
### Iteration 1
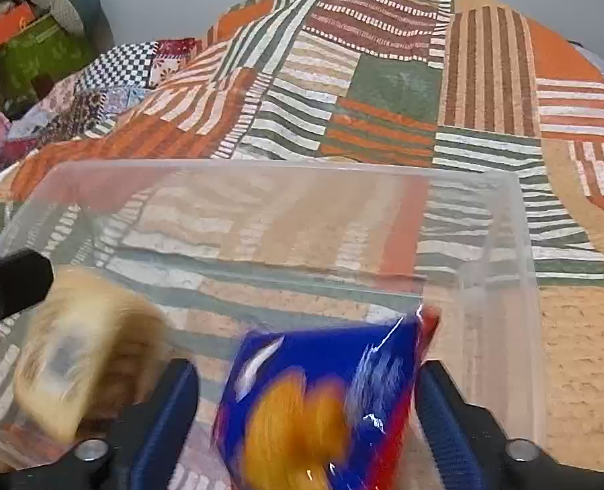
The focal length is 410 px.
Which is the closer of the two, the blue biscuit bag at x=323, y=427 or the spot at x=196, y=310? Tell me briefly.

The blue biscuit bag at x=323, y=427.

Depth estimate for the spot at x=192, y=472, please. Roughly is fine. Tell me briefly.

Depth: 7 inches.


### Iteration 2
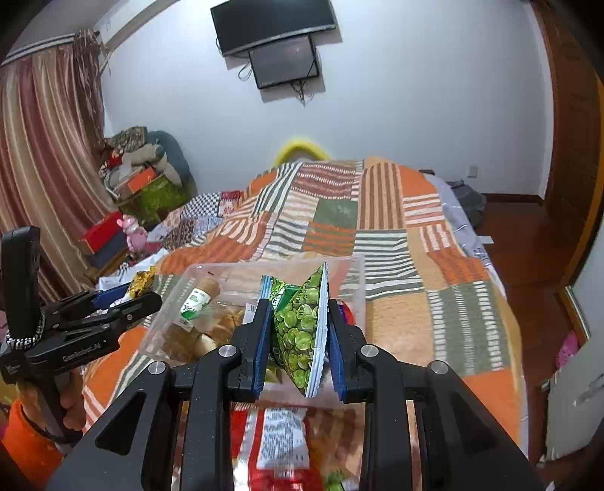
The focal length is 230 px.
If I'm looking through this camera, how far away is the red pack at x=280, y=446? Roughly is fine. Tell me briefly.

Depth: 5 inches.

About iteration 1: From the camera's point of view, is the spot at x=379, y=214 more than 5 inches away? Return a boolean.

true

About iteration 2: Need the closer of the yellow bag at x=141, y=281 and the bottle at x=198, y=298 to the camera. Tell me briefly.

The yellow bag is closest.

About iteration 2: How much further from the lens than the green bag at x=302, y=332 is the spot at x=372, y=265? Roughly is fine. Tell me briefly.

13 inches, approximately.

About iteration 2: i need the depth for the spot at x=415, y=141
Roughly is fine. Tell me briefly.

50 inches or so.

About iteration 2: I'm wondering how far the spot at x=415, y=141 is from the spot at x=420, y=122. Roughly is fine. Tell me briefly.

Just about 5 inches.

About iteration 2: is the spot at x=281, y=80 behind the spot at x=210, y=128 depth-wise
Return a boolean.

false

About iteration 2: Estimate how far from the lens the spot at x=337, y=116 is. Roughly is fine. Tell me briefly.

50 inches or so.

